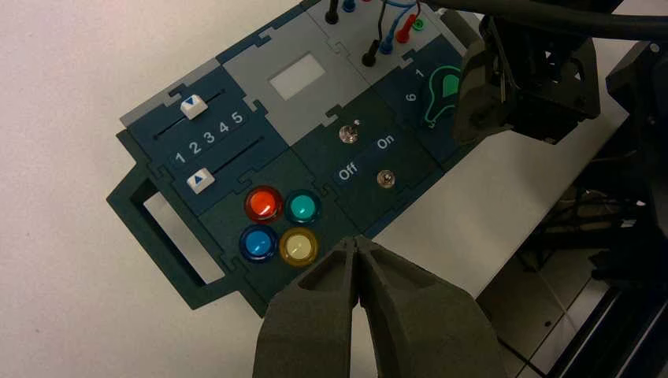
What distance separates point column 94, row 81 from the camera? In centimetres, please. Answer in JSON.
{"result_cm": 37.4}

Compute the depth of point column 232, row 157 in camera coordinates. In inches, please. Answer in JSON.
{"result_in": 11.6}

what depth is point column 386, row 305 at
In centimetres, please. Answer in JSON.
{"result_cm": 9.1}

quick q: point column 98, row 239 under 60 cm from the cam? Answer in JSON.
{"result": true}

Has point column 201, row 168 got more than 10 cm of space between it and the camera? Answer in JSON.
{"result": true}

